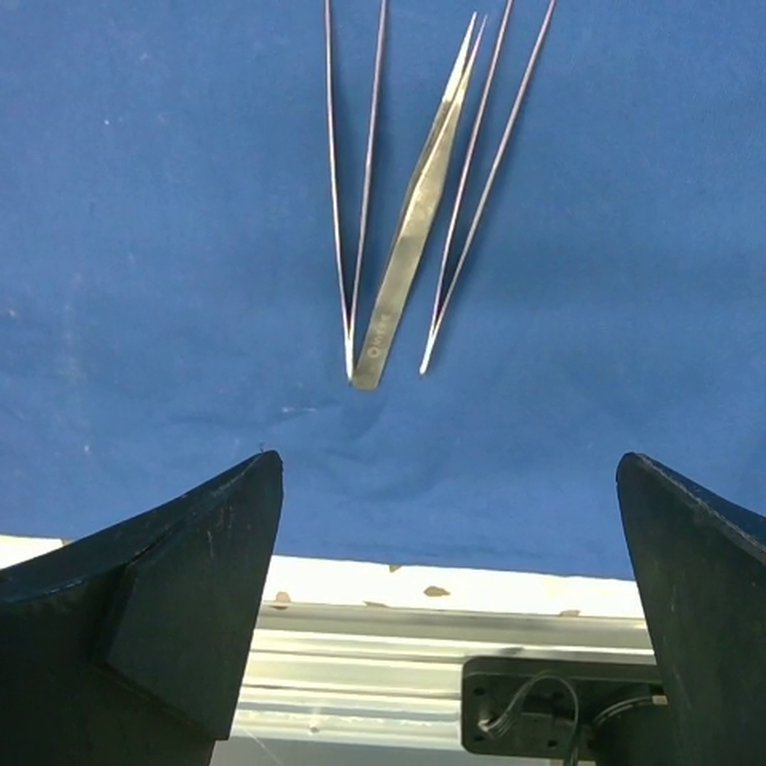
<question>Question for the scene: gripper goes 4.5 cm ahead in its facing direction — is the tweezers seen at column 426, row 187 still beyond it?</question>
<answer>yep</answer>
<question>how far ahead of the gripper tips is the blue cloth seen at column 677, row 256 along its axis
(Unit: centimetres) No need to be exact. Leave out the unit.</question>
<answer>9</answer>
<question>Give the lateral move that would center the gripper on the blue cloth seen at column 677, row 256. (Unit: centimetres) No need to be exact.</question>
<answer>right: 8</answer>
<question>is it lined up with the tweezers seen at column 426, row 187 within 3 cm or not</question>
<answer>yep</answer>
